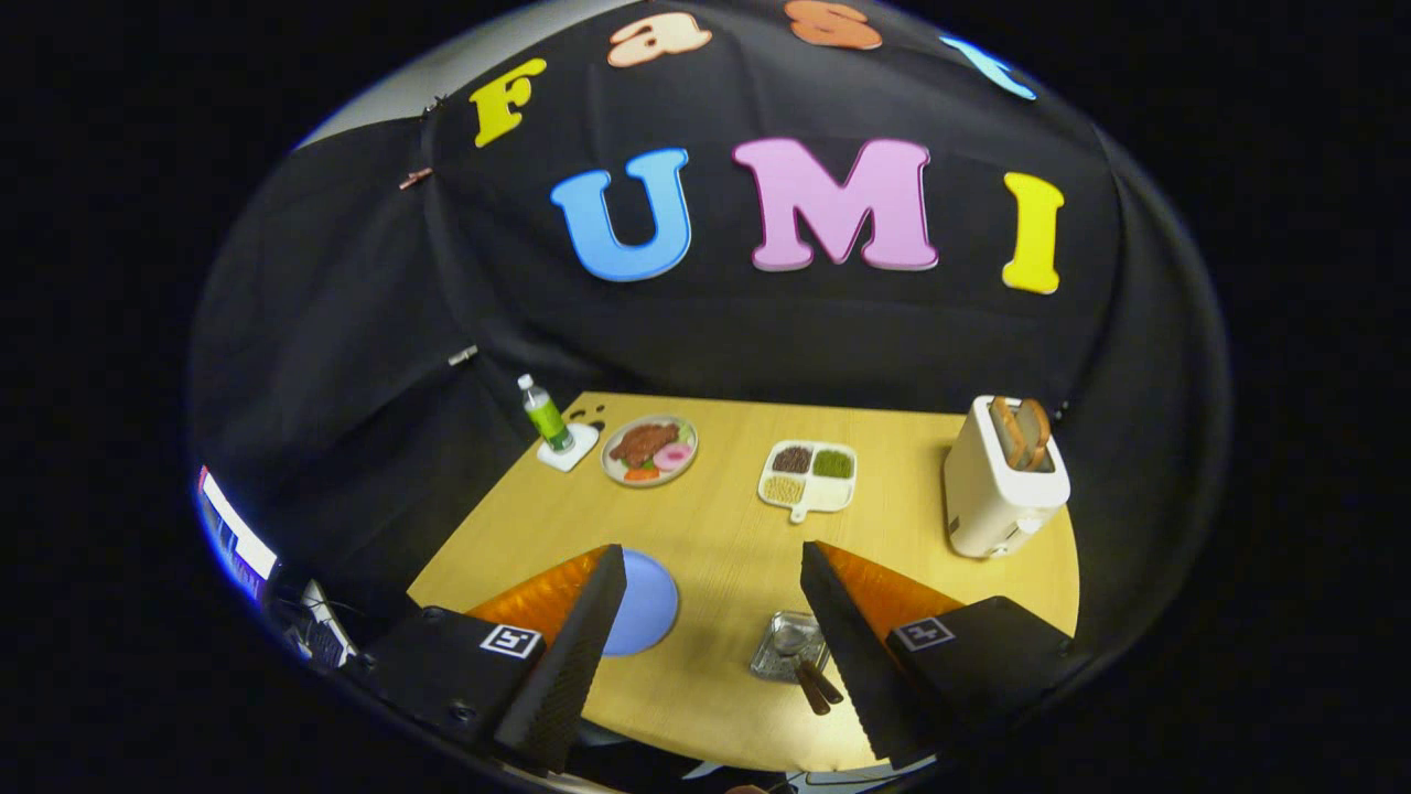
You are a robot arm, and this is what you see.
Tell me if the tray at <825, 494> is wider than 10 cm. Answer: Yes.
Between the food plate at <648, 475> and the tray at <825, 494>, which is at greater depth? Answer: The food plate.
